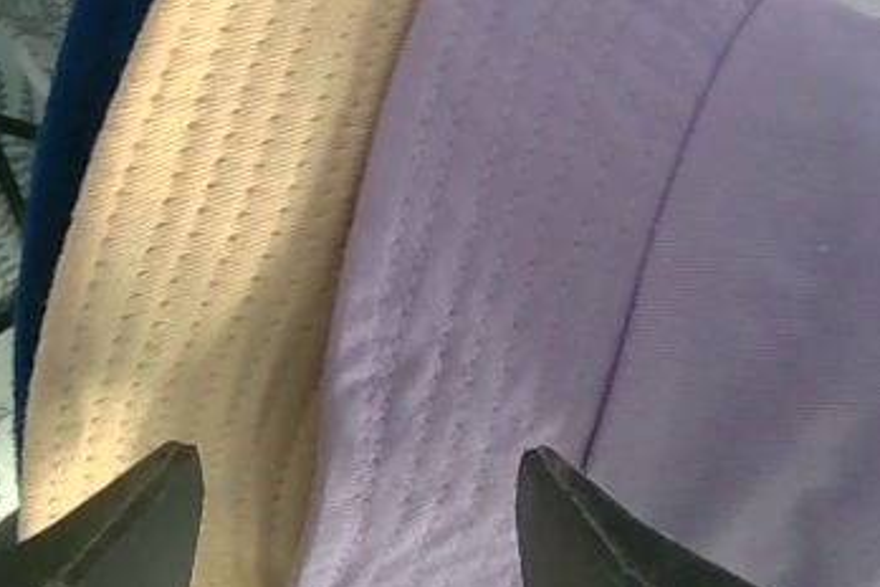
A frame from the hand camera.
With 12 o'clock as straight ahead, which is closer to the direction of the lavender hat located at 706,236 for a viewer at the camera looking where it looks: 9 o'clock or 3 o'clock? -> 3 o'clock
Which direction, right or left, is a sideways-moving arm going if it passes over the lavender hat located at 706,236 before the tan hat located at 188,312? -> left
